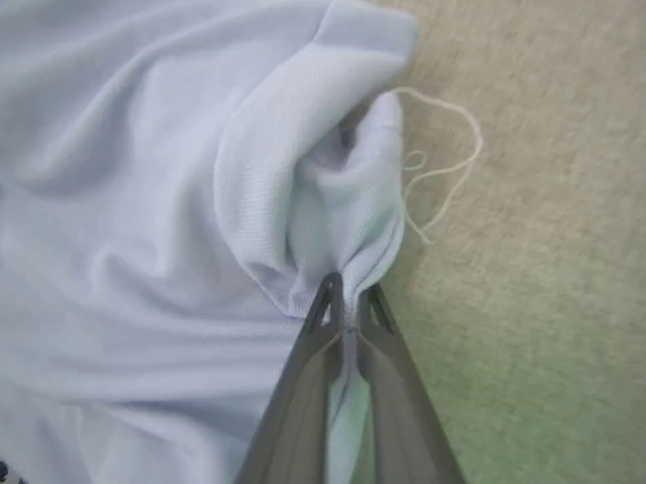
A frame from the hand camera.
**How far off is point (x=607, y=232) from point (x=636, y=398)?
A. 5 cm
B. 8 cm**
A

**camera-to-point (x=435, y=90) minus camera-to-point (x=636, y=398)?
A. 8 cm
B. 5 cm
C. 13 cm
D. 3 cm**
D

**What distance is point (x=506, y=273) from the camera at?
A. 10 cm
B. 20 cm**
A

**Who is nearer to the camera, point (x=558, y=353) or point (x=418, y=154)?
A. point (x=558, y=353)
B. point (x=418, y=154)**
A

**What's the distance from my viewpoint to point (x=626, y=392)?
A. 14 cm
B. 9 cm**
B

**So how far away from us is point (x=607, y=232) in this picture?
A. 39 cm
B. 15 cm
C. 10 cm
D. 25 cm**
C

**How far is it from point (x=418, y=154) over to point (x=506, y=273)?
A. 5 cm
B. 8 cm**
A

